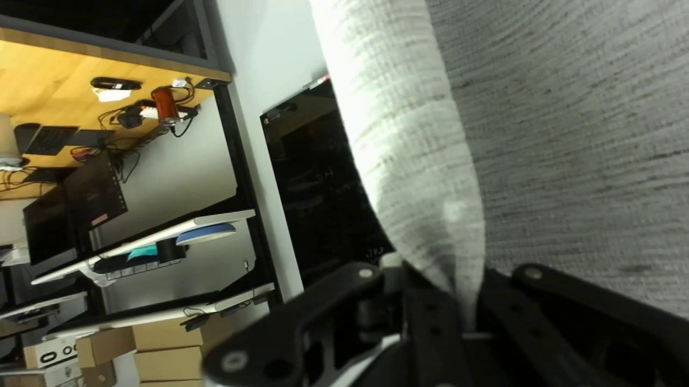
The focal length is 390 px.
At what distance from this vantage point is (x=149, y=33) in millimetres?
2411

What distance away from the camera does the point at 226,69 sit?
202.7 centimetres

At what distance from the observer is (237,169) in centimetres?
188.5

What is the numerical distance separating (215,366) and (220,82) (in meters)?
2.04

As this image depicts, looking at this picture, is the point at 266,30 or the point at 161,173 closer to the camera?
the point at 266,30

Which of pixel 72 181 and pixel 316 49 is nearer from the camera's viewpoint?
pixel 316 49

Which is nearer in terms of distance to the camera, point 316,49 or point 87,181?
point 316,49

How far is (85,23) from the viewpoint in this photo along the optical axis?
198.2 centimetres

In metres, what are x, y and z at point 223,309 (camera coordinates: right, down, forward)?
(-0.477, 0.451, 1.543)

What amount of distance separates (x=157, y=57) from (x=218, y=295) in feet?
3.45

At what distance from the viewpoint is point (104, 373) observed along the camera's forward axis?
287.8 cm

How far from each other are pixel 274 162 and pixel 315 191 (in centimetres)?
27.7

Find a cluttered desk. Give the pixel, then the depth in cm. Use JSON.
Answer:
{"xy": [49, 70], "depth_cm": 145.5}

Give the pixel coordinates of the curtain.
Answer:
[408, 134]

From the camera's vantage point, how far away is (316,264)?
1.73 meters

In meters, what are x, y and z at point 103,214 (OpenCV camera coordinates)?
(-1.247, 0.104, 2.035)

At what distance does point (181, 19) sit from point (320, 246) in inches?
59.54

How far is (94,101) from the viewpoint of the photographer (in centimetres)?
177.1

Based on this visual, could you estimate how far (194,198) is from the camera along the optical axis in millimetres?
2159
